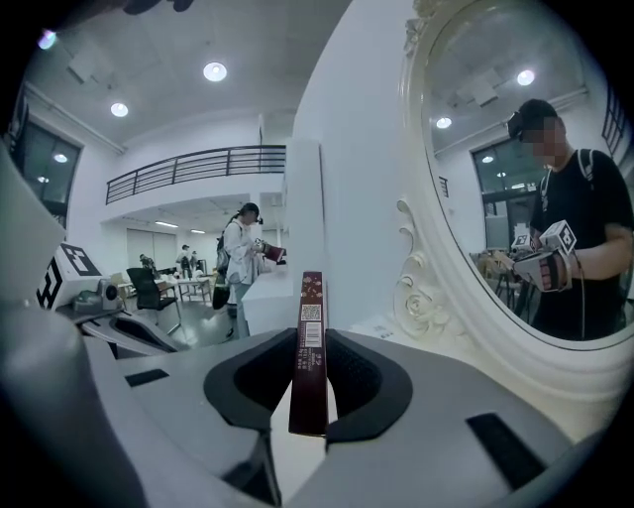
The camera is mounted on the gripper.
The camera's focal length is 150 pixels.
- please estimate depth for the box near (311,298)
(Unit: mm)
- about 124 millimeters
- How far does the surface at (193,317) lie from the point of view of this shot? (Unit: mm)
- about 2284 millimeters
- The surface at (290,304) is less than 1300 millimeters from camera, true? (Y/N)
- Y
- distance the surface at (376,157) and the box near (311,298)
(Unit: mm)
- about 503 millimeters
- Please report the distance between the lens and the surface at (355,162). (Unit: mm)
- about 559 millimeters
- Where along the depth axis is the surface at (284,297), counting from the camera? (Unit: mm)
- about 1001 millimeters
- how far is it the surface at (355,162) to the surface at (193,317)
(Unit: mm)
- about 3418 millimeters
